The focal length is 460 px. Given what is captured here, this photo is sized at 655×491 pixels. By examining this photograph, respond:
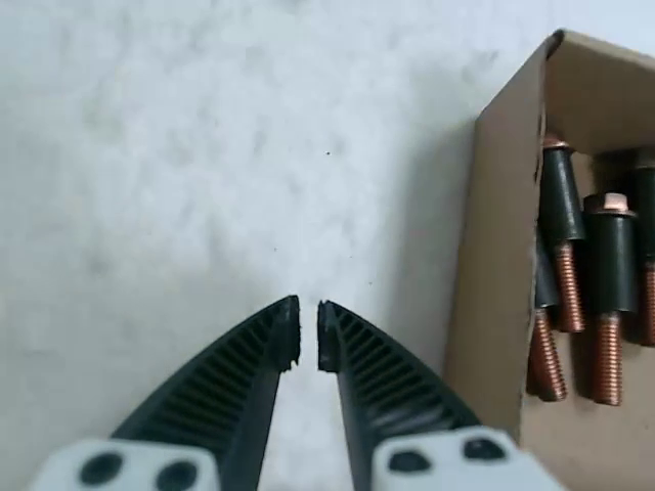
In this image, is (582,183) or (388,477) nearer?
(388,477)

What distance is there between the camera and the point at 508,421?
13.4cm

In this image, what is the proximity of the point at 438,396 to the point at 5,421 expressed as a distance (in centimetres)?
13.5

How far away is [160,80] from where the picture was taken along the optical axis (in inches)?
6.94

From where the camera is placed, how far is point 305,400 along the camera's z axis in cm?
16.2

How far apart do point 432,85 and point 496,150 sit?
1.64 inches

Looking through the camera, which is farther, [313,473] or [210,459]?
[313,473]

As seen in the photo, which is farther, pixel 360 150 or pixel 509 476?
pixel 360 150

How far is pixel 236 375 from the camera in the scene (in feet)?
0.336

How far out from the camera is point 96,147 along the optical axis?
0.167 m

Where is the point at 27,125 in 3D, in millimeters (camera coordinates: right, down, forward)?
(-109, -43, 163)

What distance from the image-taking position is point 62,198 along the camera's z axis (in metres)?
0.161

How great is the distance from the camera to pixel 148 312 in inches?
6.23

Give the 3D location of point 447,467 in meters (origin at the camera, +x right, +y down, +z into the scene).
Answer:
(0.018, 0.035, 0.074)

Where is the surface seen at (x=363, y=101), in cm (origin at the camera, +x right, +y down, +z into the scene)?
(1.1, -5.8, 18.5)

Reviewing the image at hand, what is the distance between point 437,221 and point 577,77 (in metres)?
0.069

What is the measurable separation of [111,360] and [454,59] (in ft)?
0.586

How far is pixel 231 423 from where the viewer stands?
0.089m

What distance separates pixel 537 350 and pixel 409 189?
0.080 meters

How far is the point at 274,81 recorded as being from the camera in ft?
0.595

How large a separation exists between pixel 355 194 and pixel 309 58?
5.9cm
